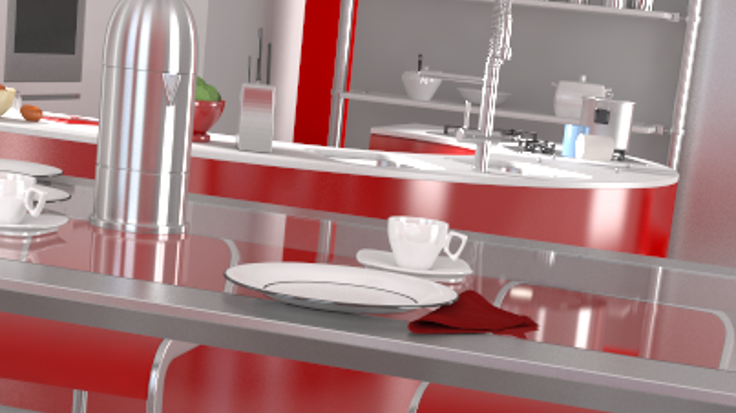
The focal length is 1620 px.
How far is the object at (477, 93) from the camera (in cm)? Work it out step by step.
Opposite edges: (457, 92), (510, 93)
Actual size ≈ 25.6 cm
Size in the image = sqrt((510 - 457)^2 + (93 - 92)^2) = 53 px
Depth = focal length * actual size / size in the image = 1620 * 25.6 / 53 = 782.5 cm
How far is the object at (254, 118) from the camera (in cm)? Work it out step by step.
Opposite edges: (259, 83), (254, 152)
Actual size ≈ 18.9 cm
Size in the image = sqrt((259 - 254)^2 + (152 - 83)^2) = 69 px
Depth = focal length * actual size / size in the image = 1620 * 18.9 / 69 = 443.7 cm
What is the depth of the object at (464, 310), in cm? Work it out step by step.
Opposite edges: (408, 324), (537, 327)
Actual size ≈ 11.5 cm
Size in the image = sqrt((537 - 408)^2 + (327 - 324)^2) = 129 px
Depth = focal length * actual size / size in the image = 1620 * 11.5 / 129 = 144.4 cm
